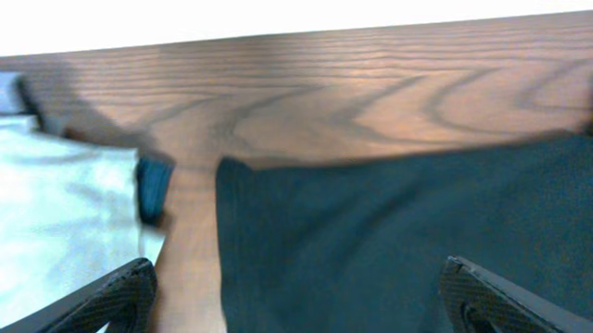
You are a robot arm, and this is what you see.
Operator: Determine whether the black fabric at pixel 340,235 is positioned to the right of the gripper in the frame. (yes/no)
Robot: yes
Operator: From the tips of the fingers, how far forward along the approach axis is the black fabric at pixel 340,235? Answer in a sentence.
Robot: Along where the gripper points, the separation between its tips and the black fabric at pixel 340,235 is 5.5 in.
